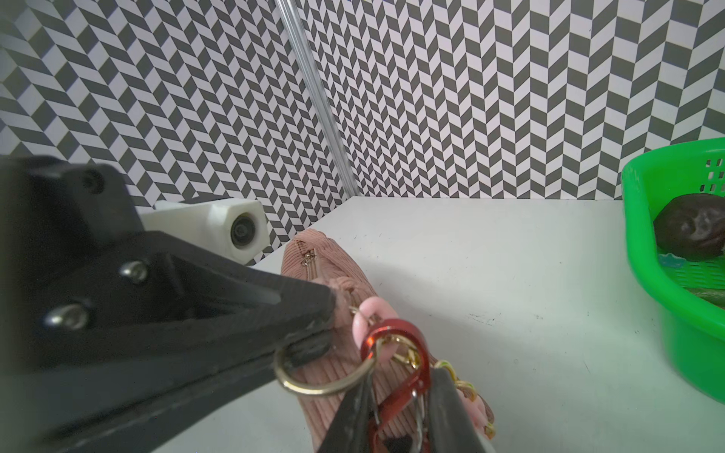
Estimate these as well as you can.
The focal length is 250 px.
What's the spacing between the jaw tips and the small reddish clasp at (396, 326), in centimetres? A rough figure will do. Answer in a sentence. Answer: The Euclidean distance from the gripper fingertips to the small reddish clasp at (396, 326) is 2 centimetres.
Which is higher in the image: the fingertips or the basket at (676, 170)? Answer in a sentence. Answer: In the image, the basket at (676, 170) appears higher than the fingertips.
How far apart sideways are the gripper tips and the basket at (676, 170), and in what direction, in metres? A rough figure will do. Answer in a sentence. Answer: The horizontal offset in the image from the tool tip to the basket at (676, 170) is 0.30 metres to the right.
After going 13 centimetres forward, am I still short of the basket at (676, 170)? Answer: yes
